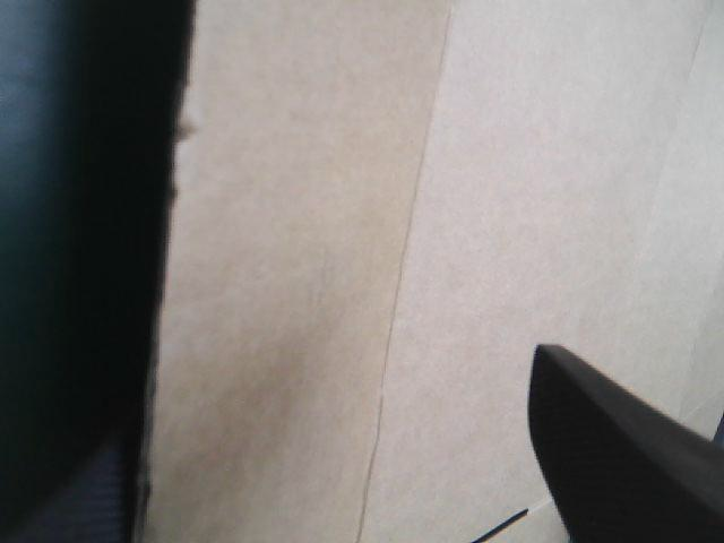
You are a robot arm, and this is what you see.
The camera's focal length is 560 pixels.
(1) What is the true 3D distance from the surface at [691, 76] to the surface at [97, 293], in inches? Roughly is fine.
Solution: 12
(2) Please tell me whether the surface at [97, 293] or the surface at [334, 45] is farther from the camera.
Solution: surface at [334, 45]
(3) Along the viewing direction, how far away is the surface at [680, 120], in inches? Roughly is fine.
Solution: 11
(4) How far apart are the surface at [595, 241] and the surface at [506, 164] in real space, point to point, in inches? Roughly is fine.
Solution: 3
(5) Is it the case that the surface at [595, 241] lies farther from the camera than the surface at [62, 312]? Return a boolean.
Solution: true
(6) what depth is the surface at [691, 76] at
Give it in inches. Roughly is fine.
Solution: 11
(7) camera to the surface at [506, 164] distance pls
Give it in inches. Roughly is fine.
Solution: 8
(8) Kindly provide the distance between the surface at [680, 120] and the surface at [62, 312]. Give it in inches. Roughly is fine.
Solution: 12
